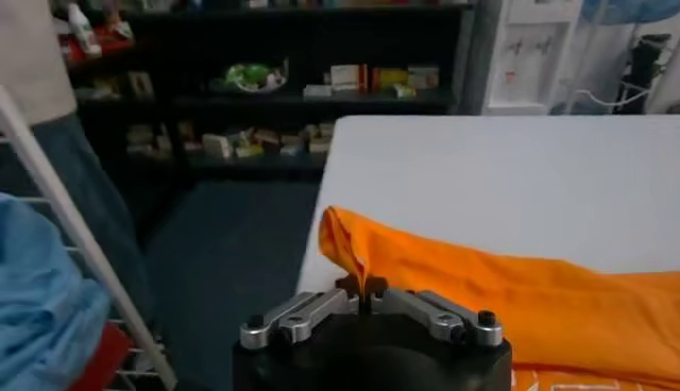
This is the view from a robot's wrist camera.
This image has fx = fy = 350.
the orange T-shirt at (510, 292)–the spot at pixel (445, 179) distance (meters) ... 0.189
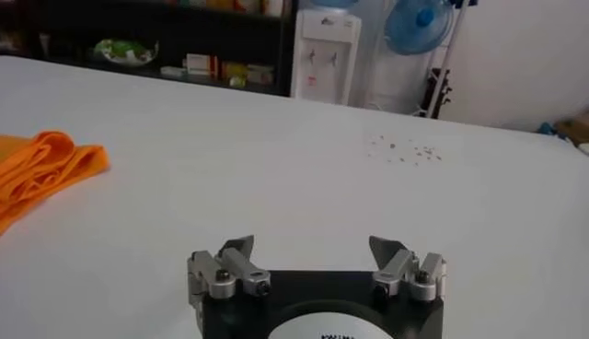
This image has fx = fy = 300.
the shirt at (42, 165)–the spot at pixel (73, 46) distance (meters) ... 1.979
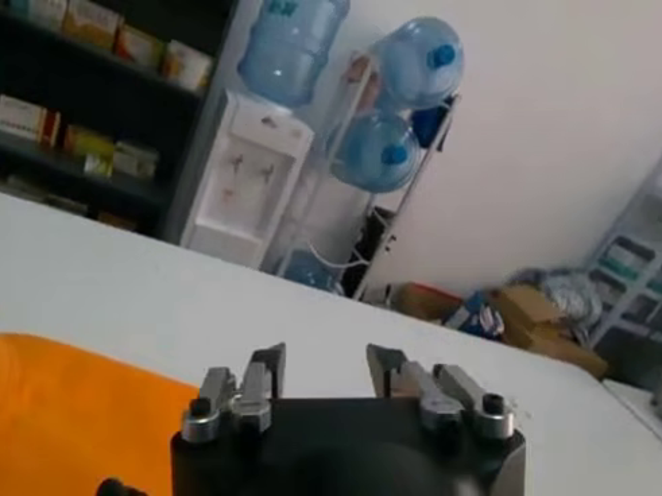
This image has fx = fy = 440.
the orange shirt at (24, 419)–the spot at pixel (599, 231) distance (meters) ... 2.645
